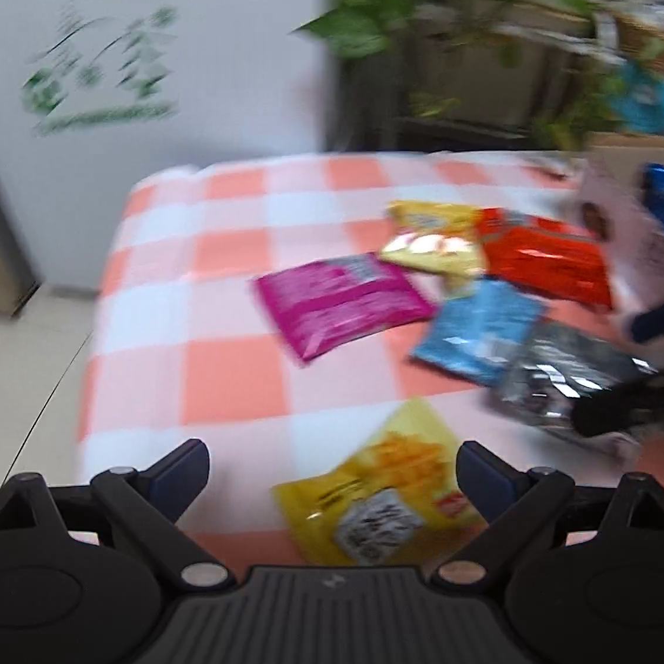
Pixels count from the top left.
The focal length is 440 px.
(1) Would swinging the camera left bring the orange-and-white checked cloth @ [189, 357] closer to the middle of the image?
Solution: yes
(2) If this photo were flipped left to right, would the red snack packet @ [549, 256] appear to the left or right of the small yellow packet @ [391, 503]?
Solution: left
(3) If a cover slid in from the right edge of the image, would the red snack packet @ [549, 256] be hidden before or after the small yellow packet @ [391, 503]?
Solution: before
